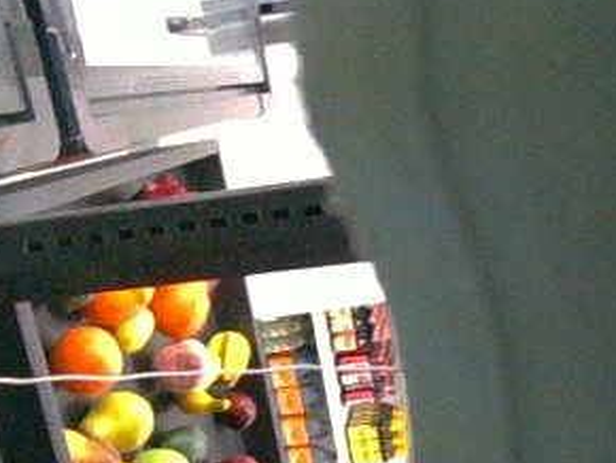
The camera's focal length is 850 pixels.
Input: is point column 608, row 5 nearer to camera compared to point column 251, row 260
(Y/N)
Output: Y.
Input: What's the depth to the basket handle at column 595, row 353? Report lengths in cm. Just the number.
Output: 4.4
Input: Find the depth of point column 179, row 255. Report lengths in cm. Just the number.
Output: 69.0
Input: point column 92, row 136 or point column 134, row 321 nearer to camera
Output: point column 92, row 136
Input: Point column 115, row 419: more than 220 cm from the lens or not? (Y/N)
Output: N.
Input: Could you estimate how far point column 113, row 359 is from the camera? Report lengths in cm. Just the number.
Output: 98.9
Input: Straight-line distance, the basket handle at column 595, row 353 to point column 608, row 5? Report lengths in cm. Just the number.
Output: 1.8
